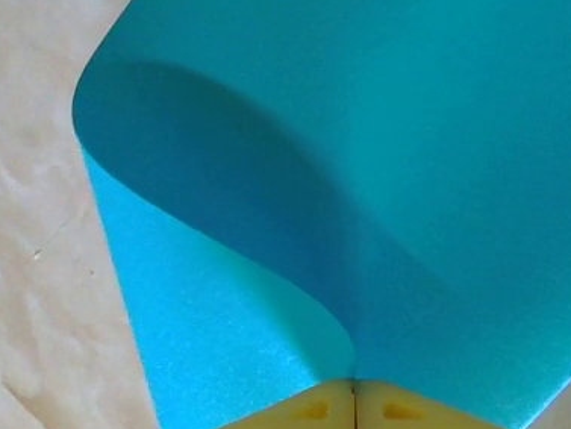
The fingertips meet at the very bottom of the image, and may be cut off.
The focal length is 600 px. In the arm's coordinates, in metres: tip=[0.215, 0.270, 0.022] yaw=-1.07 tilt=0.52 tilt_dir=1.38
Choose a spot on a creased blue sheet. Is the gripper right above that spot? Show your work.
Creased blue sheet: pixel (405, 149)
Where the gripper would land: (376, 386)
Error right in the picture ≈ 0.005 m
Error up in the picture ≈ 0.041 m
Picture right, in the arm's axes = (cos(yaw), sin(yaw)) = (cos(-1.07), sin(-1.07)) = (0.480, -0.877)
Picture up, in the arm's axes = (-sin(yaw), cos(yaw)) = (0.877, 0.480)
Move = error right * picture right + error up * picture up = 0.005 * (0.480, -0.877) + 0.041 * (0.877, 0.480) = (0.038, 0.015) m
New position = tip + move = (0.215, 0.270) + (0.038, 0.015) = (0.253, 0.285) m
Distance to move = sqrt(0.038^2 + 0.015^2) = 0.041 m
Lined up (within 0.02 m)? 0.041 >= 0.02, so no
